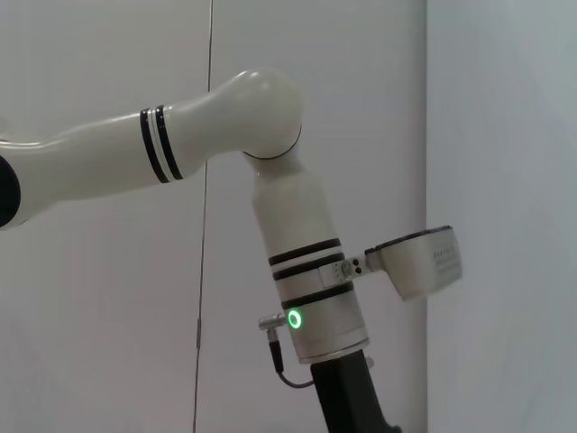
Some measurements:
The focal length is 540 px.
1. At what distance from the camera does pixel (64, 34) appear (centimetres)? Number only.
78.7
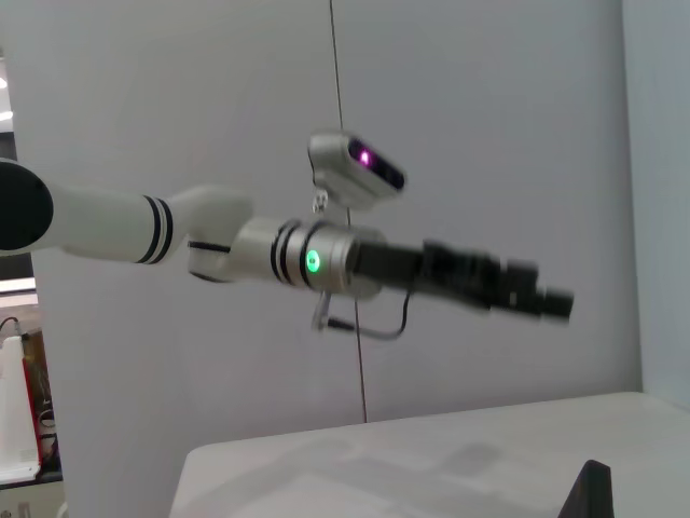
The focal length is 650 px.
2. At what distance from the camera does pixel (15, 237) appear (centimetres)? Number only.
42.7
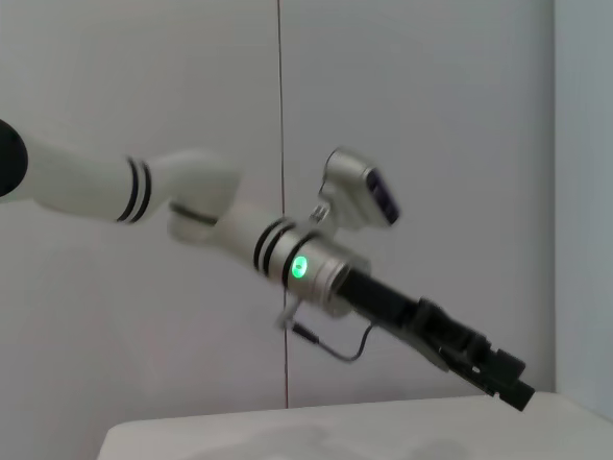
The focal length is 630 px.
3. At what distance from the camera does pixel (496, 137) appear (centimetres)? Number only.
84.5
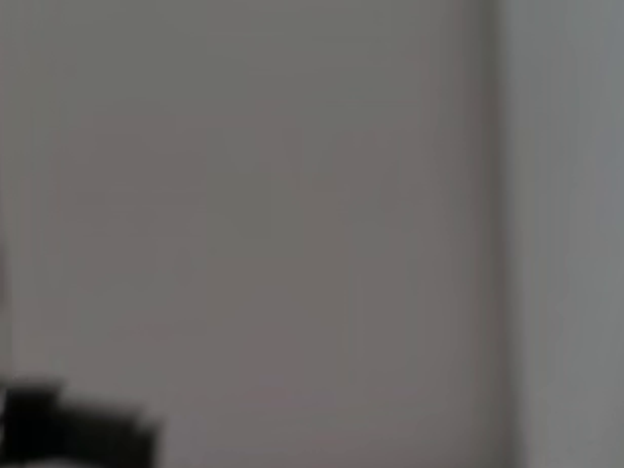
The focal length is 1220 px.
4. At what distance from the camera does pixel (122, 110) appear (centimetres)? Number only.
81.6
